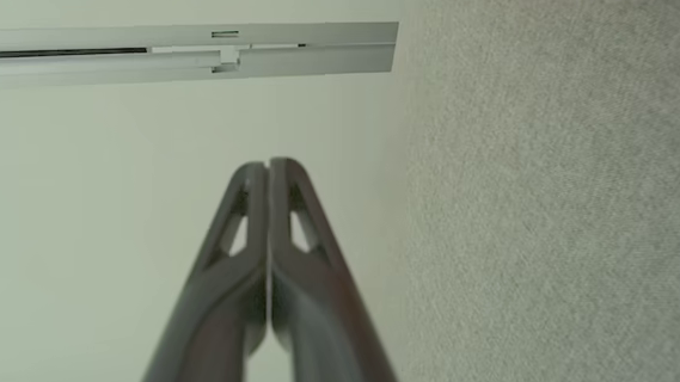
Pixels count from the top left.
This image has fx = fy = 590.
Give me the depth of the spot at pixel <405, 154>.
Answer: 401 millimetres.
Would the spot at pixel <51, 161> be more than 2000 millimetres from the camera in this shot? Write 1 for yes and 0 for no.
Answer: 0
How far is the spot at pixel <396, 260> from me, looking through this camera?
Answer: 435 millimetres.
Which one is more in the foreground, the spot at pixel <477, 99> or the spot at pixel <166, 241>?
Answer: The spot at pixel <477, 99>.
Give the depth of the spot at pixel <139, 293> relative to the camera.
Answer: 1000 millimetres.
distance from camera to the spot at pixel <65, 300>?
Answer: 981 millimetres.
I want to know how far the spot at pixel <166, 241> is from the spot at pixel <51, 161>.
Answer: 224 millimetres.
